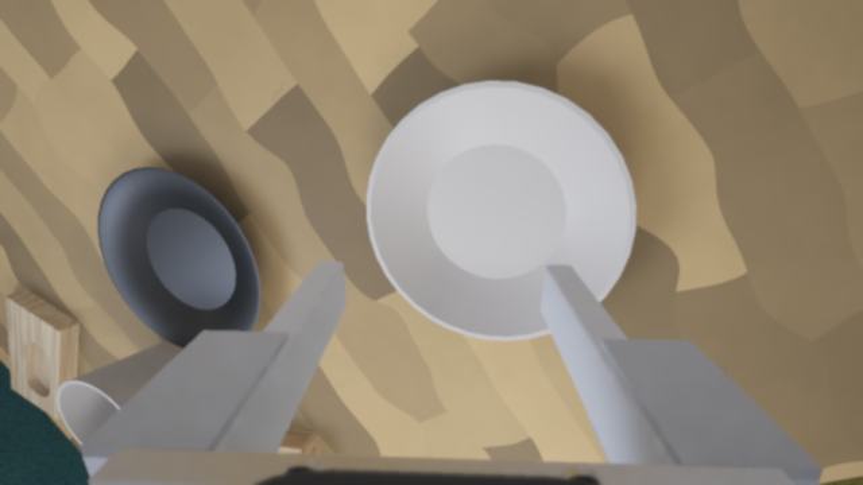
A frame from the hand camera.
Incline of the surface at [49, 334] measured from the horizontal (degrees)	1
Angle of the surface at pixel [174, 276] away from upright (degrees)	90
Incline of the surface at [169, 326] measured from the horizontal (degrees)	22
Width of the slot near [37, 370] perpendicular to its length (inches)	1.4
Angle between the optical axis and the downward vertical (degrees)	26
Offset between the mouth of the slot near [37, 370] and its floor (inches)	0.4
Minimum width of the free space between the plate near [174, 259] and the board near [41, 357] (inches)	4.7
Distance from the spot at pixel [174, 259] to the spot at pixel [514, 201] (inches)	11.5
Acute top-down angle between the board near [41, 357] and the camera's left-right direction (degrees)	65
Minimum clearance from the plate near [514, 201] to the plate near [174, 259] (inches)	4.1
